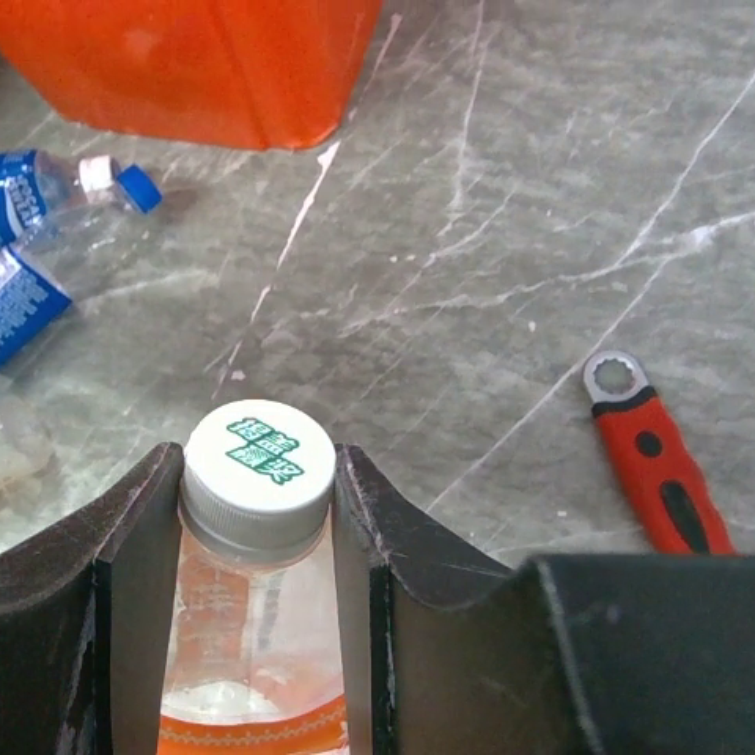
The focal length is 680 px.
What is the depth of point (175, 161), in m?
0.491
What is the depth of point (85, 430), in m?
0.439
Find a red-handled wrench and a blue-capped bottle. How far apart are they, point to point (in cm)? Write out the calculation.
Red-handled wrench: pixel (661, 480), depth ≈ 34.2 cm
Blue-capped bottle: pixel (46, 271), depth ≈ 45.8 cm
Difference across the image ≈ 37.2 cm
Depth difference = 45.8 - 34.2 = 11.6 cm
Distance = √(difference across the image² + depth difference²) = √(37.2² + 11.6²) = 39.0 cm
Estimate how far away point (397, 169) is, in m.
0.449
